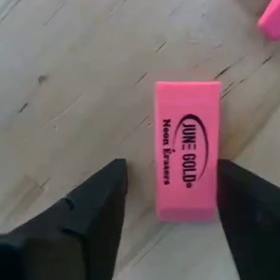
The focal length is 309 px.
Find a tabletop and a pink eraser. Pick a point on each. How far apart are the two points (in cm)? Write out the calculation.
Tabletop: at (2, 90), depth ≈ 10.0 cm
Pink eraser: at (187, 149), depth ≈ 9.8 cm
Difference in the image plane ≈ 6.3 cm
Depth difference = 10.0 − 9.8 = 0.2 cm
Distance = √(difference in the image plane² + depth difference²) = √(6.3² + 0.2²) = 6.3 cm
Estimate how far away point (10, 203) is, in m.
0.106
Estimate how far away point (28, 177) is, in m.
0.105
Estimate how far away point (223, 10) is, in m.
0.100
